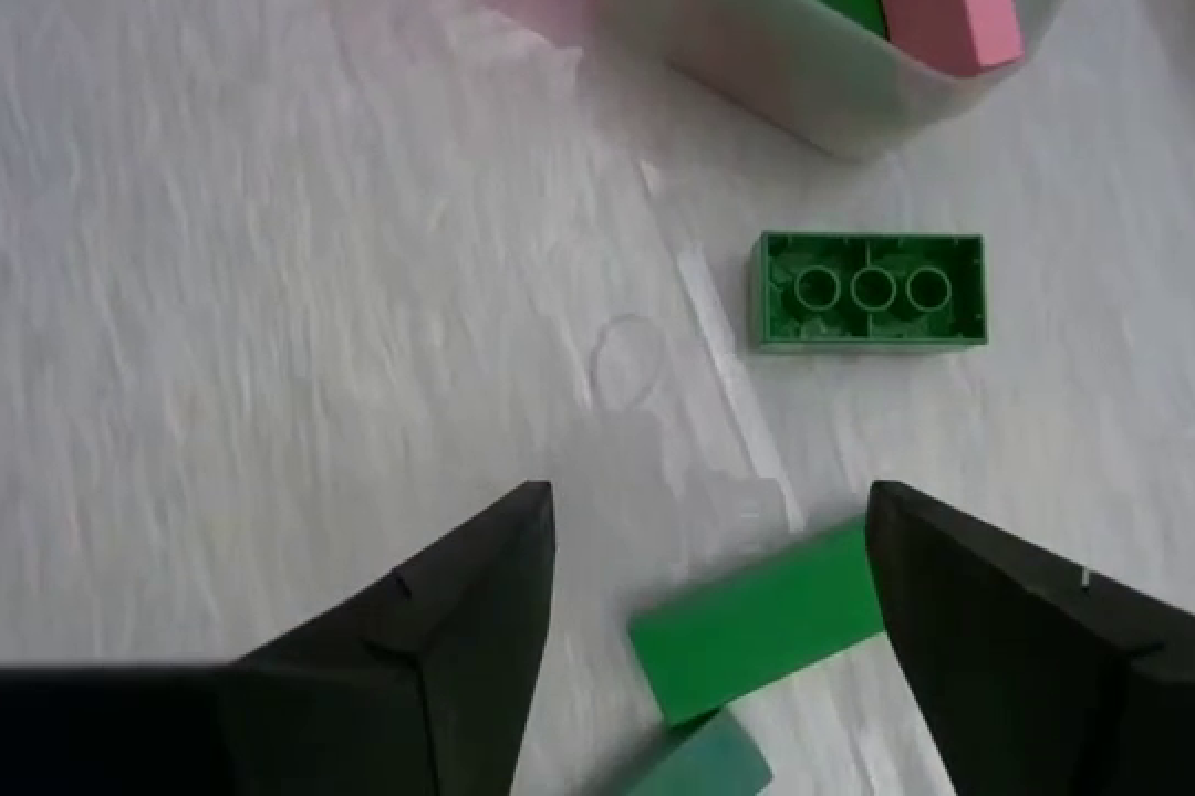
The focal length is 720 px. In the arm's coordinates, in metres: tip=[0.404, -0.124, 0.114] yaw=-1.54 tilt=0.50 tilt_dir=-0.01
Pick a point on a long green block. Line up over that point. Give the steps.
Long green block: at (764, 620)
Spot straight below the gripper: (663, 510)
Error right in the picture ≈ 0.027 m
Error up in the picture ≈ -0.031 m
Picture right, in the arm's axes = (cos(yaw), sin(yaw)) = (cos(-1.54), sin(-1.54)) = (0.031, -1.000)
Picture up, in the arm's axes = (-sin(yaw), cos(yaw)) = (1.000, 0.031)
Move = error right × picture right + error up × picture up = 0.027 × (0.031, -1.000) + (-0.031) × (1.000, 0.031) = (-0.030, -0.028) m
Goal = tip + move = (0.404, -0.124) + (-0.030, -0.028) = (0.374, -0.152) m
Length of the move = √((-0.030)² + (-0.028)²) = 0.041 m
Lined up before moving (within 0.02 m)? 0.041 ≥ 0.02, so no
